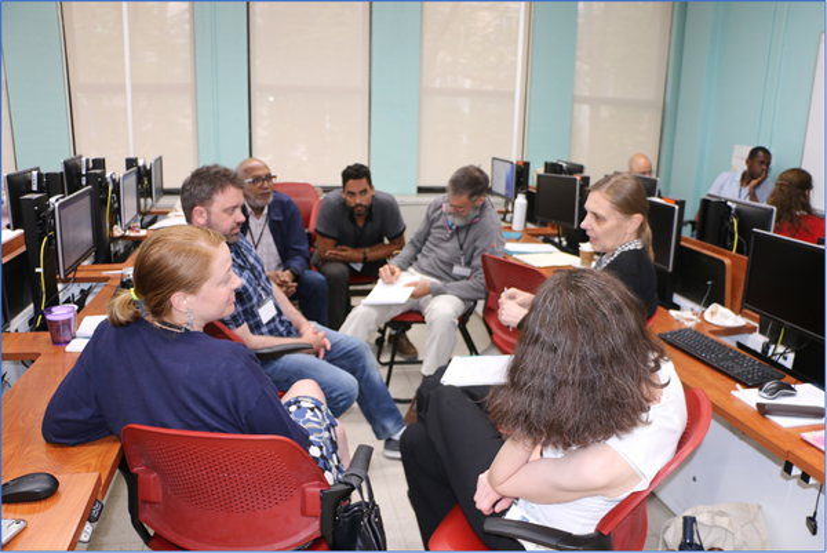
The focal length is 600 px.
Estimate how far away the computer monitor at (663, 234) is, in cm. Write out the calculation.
Edges: (663, 198), (665, 271)
Real size ≈ 36.6 cm
Size in the image = √((665 - 663)² + (271 - 198)²) = 73 px
Distance = focal length × real size / size in the image = 600 × 36.6 / 73 = 300.8 cm
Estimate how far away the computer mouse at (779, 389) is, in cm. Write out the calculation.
Edges: (758, 394), (794, 387)
Real size ≈ 11.4 cm
Size in the image = √((794 - 758)² + (394 - 387)²) = 37 px
Distance = focal length × real size / size in the image = 600 × 11.4 / 37 = 184.9 cm
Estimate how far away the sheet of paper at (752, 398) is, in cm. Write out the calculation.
Edges: (730, 393), (824, 392)
Real size ≈ 28.6 cm
Size in the image = √((824 - 730)² + (393 - 392)²) = 94 px
Distance = focal length × real size / size in the image = 600 × 28.6 / 94 = 182.6 cm
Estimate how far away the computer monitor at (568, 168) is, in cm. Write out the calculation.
Edges: (556, 161), (584, 166)
Real size ≈ 25.2 cm
Size in the image = √((584 - 556)² + (166 - 161)²) = 28 px
Distance = focal length × real size / size in the image = 600 × 25.2 / 28 = 540.0 cm
